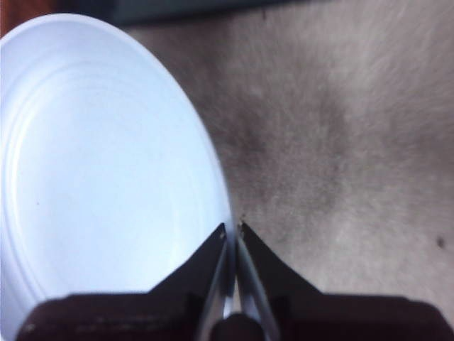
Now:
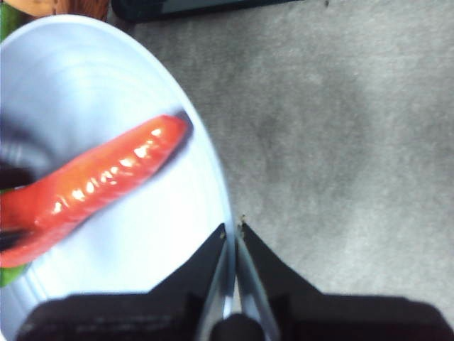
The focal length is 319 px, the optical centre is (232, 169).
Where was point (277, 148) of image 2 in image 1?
[225, 159]
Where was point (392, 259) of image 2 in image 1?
[333, 263]
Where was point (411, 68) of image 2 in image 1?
[341, 82]
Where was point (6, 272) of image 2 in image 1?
out of view
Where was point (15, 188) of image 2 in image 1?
out of view
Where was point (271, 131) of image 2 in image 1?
[219, 143]
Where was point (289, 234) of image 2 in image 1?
hidden
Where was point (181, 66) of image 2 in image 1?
hidden
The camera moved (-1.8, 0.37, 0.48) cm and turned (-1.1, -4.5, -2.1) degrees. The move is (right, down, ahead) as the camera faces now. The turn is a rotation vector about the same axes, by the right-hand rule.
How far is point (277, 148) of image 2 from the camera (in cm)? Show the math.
In image 1: (225, 159)
Lens distortion: small
With the camera's turn undone = (225, 159) rotated by (1.1, 4.5, 2.1) degrees = (251, 153)
Disparity in x = 251 − 277 = -26 px
Pixels from centre = 251 − 232 = 19 px
Depth = (focal length × move right − pixels from centre × move ahead) ÷ disparity = (319 × (-1.8) − 19 × 0.48) ÷ (-26) = (-574.2 − 9.12) ÷ (-26) = -583.32 ÷ (-26) = 22.4 cm
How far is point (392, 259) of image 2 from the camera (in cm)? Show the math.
In image 1: (333, 263)
Lens distortion: small
With the camera's turn undone = (333, 263) rotated by (1.1, 4.5, 2.1) degrees = (357, 263)
Disparity in x = 357 − 392 = -35 px
Pixels from centre = 357 − 232 = 125 px
Depth = (focal length × move right − pixels from centre × move ahead) ÷ disparity = (319 × (-1.8) − 125 × 0.48) ÷ (-35) = (-574.2 − 60) ÷ (-35) = -634.2 ÷ (-35) = 18.1 cm
